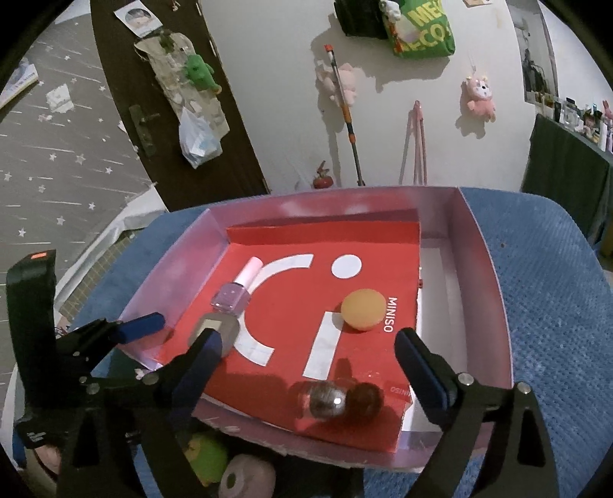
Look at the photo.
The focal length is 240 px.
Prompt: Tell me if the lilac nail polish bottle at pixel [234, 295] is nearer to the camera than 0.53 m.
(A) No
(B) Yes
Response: (B) Yes

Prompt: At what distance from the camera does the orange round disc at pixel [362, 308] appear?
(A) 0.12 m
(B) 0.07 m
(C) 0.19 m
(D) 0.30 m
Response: (C) 0.19 m

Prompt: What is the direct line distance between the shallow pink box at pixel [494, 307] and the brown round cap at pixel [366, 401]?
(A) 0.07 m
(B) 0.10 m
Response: (B) 0.10 m

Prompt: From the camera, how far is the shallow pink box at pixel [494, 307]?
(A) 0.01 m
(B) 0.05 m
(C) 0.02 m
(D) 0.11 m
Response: (D) 0.11 m

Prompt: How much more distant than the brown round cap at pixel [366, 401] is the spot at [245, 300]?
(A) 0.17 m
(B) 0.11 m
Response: (B) 0.11 m

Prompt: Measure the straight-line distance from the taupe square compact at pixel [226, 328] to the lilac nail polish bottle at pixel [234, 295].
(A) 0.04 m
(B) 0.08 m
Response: (A) 0.04 m

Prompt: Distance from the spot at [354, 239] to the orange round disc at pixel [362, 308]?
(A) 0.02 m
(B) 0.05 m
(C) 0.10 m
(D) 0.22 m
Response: (C) 0.10 m

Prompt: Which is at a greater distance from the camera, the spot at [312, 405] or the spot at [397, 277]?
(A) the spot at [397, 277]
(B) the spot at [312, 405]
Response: (A) the spot at [397, 277]

